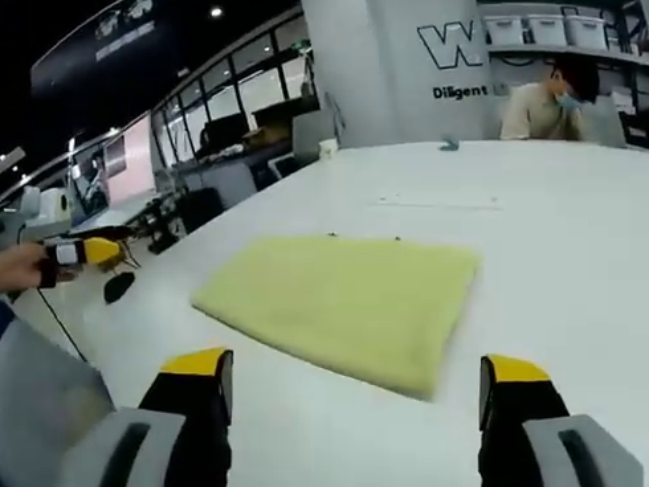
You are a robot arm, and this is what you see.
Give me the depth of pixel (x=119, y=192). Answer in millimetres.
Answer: roughly 748 millimetres
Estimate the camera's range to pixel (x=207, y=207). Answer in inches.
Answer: roughly 102.5 inches
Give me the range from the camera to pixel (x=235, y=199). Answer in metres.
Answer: roughly 2.482 metres
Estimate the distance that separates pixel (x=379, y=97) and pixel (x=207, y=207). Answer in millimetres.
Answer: roughly 1969 millimetres
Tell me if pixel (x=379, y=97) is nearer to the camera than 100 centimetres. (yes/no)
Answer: no
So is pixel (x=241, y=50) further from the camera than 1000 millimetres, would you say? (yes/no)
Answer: yes
